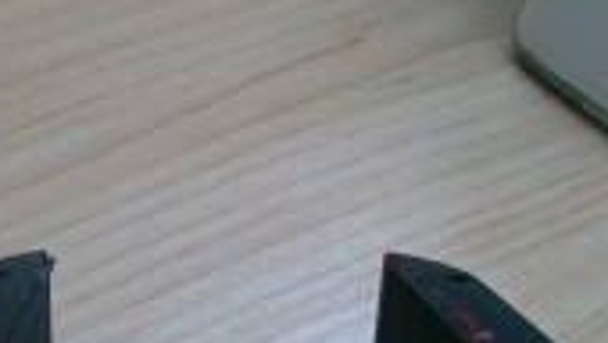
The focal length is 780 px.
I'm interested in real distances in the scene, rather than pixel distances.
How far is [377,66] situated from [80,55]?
8.1 cm

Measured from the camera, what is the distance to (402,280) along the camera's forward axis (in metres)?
0.095

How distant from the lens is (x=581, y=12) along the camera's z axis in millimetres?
215

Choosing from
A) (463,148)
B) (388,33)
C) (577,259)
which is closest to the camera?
(577,259)

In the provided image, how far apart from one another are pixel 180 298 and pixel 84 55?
89 mm

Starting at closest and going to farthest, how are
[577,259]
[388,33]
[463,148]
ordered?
1. [577,259]
2. [463,148]
3. [388,33]

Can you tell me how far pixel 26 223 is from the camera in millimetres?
163

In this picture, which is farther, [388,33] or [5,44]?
[388,33]

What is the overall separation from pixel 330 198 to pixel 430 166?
2.8cm

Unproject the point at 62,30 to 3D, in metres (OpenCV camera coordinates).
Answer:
(-0.069, -0.041, 0.219)

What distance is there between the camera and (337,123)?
8.01 inches

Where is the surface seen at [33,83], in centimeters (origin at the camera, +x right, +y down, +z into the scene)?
(-7.1, -2.4, 20.0)

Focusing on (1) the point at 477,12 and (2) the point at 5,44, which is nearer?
(2) the point at 5,44

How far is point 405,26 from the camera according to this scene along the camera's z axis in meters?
0.241

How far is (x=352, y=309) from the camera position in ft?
0.522

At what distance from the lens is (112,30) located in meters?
0.222

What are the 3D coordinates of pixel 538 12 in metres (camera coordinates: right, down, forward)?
(0.058, -0.040, 0.224)

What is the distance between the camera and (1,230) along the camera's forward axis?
16.0 centimetres

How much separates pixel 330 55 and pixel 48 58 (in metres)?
0.078

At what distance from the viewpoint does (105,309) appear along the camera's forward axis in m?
0.149

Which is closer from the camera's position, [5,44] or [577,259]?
[577,259]

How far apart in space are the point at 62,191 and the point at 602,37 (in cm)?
13.6

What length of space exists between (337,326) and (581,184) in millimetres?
76
